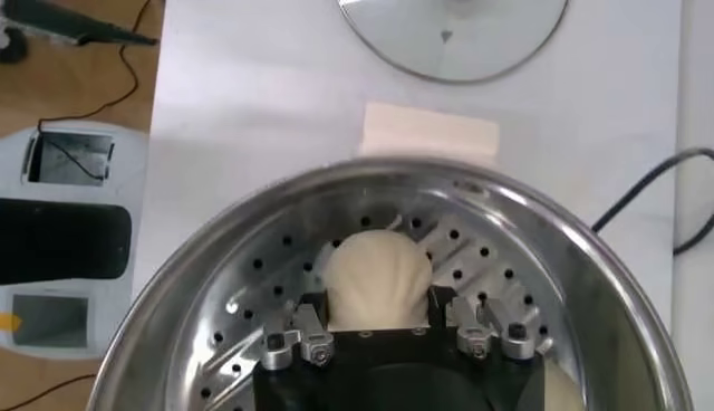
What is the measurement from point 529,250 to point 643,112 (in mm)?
325

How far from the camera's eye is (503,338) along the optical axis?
0.500 ft

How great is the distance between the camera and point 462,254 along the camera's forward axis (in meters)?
0.24

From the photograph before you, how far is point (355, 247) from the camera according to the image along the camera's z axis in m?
0.23

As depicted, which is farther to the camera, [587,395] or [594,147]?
[594,147]

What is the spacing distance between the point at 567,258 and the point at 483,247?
0.06m

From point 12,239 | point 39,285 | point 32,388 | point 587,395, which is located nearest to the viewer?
point 587,395

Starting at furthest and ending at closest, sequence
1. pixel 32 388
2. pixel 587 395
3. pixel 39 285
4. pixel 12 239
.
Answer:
1. pixel 32 388
2. pixel 39 285
3. pixel 12 239
4. pixel 587 395

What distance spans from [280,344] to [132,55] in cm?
128.3

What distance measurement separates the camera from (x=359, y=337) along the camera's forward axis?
159 millimetres

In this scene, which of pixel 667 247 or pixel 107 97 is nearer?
pixel 667 247

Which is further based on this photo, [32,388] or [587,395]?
[32,388]

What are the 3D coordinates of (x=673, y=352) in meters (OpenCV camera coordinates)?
(0.154, 0.068, 0.178)

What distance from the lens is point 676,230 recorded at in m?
0.42

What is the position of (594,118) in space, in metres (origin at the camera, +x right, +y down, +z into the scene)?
(0.268, -0.107, 0.416)

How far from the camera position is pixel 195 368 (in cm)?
23.2

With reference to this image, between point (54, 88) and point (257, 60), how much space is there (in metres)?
1.08

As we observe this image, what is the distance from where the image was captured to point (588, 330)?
0.21 meters

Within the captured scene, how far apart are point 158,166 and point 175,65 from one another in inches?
4.33

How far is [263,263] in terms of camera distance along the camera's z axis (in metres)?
0.23

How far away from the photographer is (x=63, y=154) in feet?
2.96

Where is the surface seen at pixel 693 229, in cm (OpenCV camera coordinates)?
(36.9, 1.9, 40.2)

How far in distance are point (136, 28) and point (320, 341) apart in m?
1.33
